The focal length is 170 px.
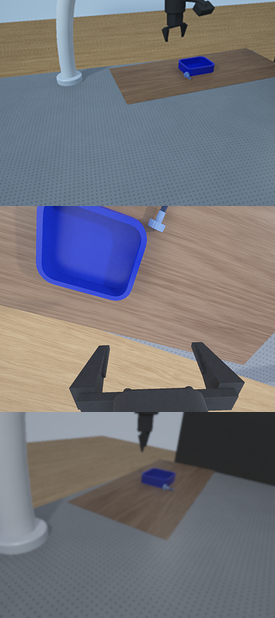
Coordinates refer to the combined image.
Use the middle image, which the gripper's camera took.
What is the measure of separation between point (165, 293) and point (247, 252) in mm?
116

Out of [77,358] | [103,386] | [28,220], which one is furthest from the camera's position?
[103,386]

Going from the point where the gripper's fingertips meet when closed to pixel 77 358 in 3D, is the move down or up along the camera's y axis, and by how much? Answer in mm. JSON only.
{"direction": "down", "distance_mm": 363}

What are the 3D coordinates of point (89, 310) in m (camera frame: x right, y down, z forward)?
(-0.074, 0.003, 0.265)

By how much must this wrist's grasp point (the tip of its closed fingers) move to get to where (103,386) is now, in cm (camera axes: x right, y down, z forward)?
(-31.7, 67.9, 142.0)

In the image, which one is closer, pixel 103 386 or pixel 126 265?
pixel 126 265

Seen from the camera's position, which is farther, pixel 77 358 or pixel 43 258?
pixel 77 358

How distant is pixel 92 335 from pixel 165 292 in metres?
1.09

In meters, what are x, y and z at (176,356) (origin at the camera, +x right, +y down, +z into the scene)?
(0.316, 0.377, 1.370)

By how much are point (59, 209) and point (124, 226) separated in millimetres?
74

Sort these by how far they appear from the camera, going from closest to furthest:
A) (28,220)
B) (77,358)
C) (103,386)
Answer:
(28,220) < (77,358) < (103,386)

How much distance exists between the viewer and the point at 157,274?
0.24 m

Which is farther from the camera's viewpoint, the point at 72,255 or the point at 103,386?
the point at 103,386

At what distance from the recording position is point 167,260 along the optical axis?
0.23 m

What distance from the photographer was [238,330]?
28.7 cm

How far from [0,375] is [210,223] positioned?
75.70 inches

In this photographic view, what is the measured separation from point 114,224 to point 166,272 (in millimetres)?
89

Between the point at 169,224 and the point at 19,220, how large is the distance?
6.92 inches

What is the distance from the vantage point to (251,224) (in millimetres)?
205

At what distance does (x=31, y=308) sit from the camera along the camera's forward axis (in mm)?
263

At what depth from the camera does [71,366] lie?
1423 mm

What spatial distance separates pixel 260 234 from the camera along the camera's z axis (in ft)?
0.69

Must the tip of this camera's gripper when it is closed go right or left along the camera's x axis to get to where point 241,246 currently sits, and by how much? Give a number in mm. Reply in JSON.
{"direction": "right", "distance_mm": 120}

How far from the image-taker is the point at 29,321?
46.85 inches

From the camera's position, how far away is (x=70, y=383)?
1.53 metres

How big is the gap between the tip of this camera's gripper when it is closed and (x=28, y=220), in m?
0.20

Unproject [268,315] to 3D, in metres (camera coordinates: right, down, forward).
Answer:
(0.208, 0.011, 0.272)
